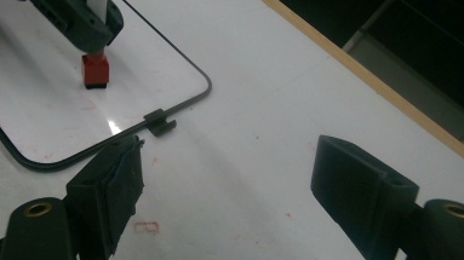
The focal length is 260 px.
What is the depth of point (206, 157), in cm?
19.4
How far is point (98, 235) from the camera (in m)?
0.07
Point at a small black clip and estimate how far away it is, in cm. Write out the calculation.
Location: (159, 126)
Endpoints: (154, 112), (165, 132)
Size in pixels = sqrt((165 - 154)**2 + (132 - 112)**2) = 23 px
Physical size ~ 1.7 cm
Depth = focal length * physical size / size in pixels = 260 * 1.7 / 23 = 19.2 cm
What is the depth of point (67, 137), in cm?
16.4
